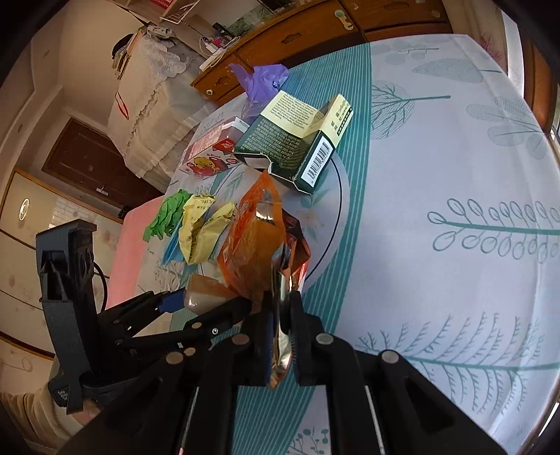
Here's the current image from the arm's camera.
Operator: Where in the image can you see a patterned cloth? Format: JSON
Robot: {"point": [455, 174]}
Operator: please estimate depth for the orange snack bag
Use centimeters. Format: JSON
Robot: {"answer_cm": 11.8}
